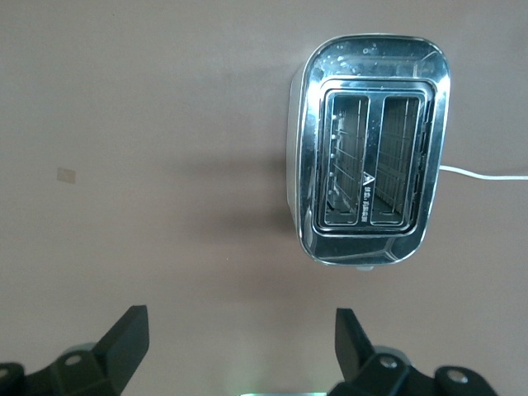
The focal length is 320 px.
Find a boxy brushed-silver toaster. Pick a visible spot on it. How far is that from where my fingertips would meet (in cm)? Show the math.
Where the fingertips would meet: pixel (245, 315), depth ≈ 16.4 cm
Boxy brushed-silver toaster: pixel (369, 96), depth ≈ 32.2 cm
Ahead = object depth − fingertip depth = 32.2 − 16.4 = 15.8 cm
Right of the fingertips ≈ 11.5 cm
Down from the fingertips ≈ -16.3 cm
Straight-line distance = √(ahead² + right² + down²) = √(15.8² + 11.5² + (-16.3)²) = 25.4 cm
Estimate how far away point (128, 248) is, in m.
0.563
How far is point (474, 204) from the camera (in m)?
0.545
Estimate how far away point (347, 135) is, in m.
0.399
